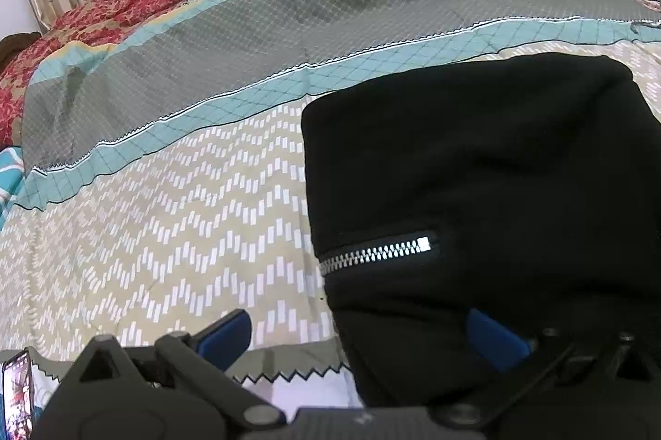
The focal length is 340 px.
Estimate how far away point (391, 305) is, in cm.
14.4
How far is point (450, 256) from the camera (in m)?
0.141
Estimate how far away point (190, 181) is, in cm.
30.1
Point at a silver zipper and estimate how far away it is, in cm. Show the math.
Position in the image: (368, 254)
Edge pixels: (320, 265), (431, 240)
Apparent size = sqrt((431 - 320)^2 + (265 - 240)^2) = 114 px
True size ≈ 5.2 cm
Distance = focal length * true size / apparent size = 340 * 5.2 / 114 = 15.5 cm
